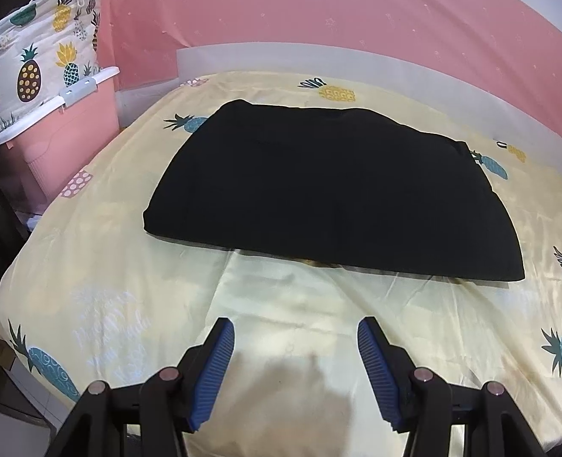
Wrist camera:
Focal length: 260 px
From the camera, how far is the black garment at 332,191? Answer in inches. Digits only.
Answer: 11.3
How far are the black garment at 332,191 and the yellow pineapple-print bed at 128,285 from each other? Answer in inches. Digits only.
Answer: 10.0
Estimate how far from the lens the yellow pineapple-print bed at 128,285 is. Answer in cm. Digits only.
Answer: 25.4
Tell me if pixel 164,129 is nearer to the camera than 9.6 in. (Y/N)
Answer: N
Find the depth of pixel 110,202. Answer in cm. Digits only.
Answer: 35.2
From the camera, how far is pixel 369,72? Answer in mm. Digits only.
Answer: 727
